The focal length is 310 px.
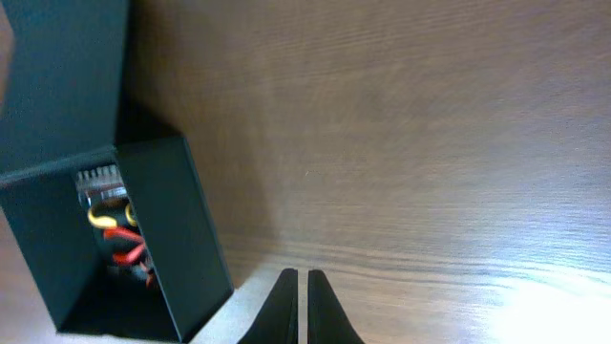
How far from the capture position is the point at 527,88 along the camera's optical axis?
8.15 inches

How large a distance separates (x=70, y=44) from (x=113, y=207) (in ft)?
0.579

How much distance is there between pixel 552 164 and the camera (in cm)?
21.3

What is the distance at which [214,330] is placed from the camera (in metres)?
0.375

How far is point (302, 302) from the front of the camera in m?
0.318

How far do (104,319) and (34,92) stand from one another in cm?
25.1

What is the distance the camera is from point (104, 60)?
0.270 meters

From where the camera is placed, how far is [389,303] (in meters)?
0.283

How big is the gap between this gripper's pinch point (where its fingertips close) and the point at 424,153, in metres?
0.180

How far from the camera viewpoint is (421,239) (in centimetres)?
25.8

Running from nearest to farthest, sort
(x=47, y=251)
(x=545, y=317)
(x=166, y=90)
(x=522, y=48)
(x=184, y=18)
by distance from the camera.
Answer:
(x=522, y=48)
(x=545, y=317)
(x=184, y=18)
(x=166, y=90)
(x=47, y=251)

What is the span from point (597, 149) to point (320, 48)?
0.669 ft

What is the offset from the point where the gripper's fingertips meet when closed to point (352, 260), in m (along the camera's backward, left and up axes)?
(-0.190, -0.046, -0.048)

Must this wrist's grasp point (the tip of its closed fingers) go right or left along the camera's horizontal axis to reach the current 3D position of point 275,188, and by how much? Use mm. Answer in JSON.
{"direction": "left", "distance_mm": 26}

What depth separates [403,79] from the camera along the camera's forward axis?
0.762ft

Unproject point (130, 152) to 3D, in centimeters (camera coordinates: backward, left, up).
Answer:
(-25.4, 14.2, 1.5)

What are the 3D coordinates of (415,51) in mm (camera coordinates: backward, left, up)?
(-225, -82, 87)

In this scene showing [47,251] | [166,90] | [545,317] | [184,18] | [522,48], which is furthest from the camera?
[47,251]

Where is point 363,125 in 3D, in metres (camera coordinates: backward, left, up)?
(-0.251, -0.049, 0.037)

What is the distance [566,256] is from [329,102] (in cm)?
21.0

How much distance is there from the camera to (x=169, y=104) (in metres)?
0.313

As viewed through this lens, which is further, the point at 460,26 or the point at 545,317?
the point at 545,317

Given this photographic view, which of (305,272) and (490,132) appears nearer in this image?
(490,132)

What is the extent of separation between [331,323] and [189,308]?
0.879ft

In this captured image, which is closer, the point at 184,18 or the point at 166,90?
the point at 184,18

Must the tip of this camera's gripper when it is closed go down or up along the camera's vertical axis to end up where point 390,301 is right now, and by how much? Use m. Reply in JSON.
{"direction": "down", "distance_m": 0.085}

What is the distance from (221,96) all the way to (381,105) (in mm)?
146
